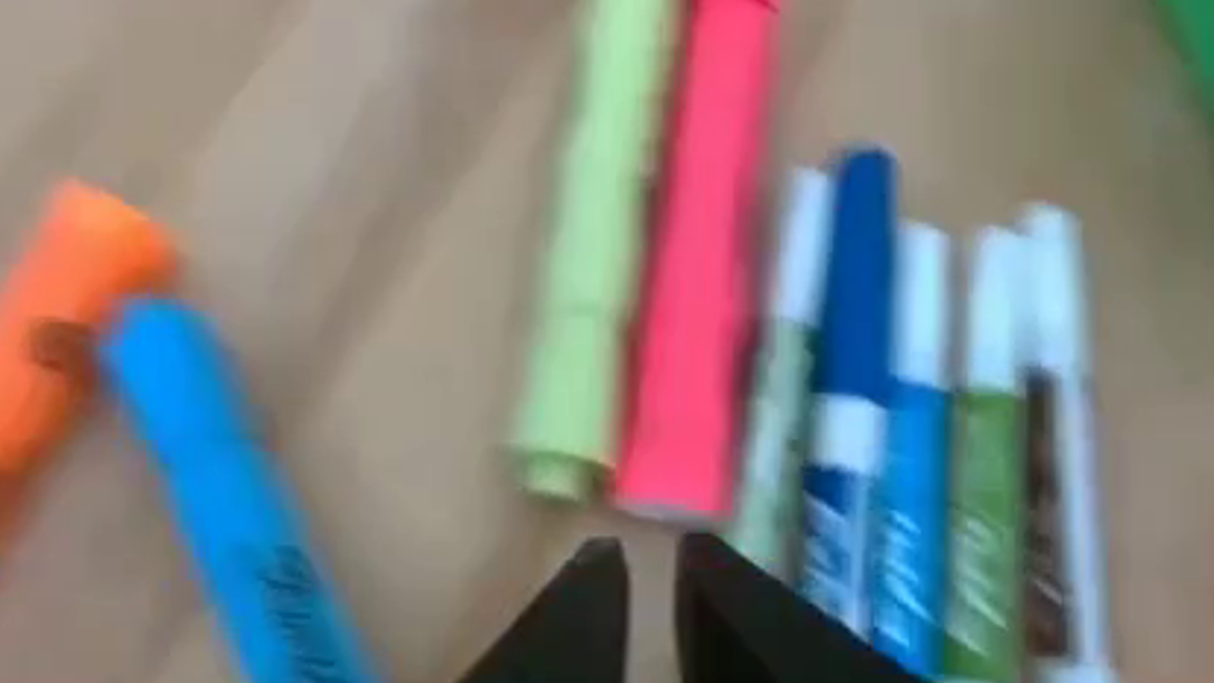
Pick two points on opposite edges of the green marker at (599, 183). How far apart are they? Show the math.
Physical size ≈ 1.5 cm
Edges: (560, 178), (647, 191)
Apparent size = √((647 - 560)² + (191 - 178)²) = 88 px
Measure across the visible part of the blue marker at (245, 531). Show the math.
Physical size ≈ 1.6 cm
Edges: (194, 555), (292, 509)
Apparent size = √((292 - 194)² + (555 - 509)²) = 108 px
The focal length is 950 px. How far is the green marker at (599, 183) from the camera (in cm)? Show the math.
Depth = focal length × physical size / apparent size = 950 × 1.5 / 88 = 16.2 cm
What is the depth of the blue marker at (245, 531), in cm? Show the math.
Depth = focal length × physical size / apparent size = 950 × 1.6 / 108 = 14.1 cm
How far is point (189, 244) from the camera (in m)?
0.173
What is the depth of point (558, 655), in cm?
7.2
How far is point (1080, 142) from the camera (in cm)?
17.6
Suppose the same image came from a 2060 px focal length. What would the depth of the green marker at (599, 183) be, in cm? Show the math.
Depth = focal length × physical size / apparent size = 2060 × 1.5 / 88 = 35.1 cm
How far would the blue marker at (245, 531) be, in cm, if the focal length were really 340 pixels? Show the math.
Depth = focal length × physical size / apparent size = 340 × 1.6 / 108 = 5.0 cm
